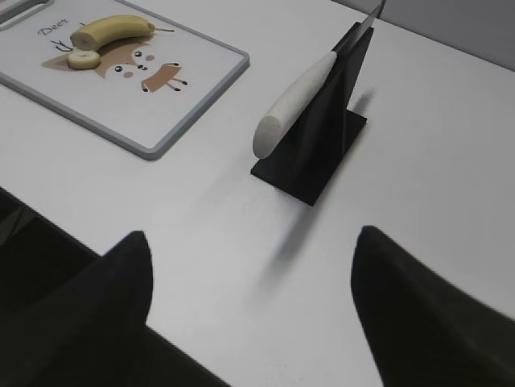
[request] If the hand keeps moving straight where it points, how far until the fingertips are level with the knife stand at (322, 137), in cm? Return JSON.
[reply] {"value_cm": 31.0}
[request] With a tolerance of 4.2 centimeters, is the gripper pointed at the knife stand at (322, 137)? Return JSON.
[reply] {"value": false}
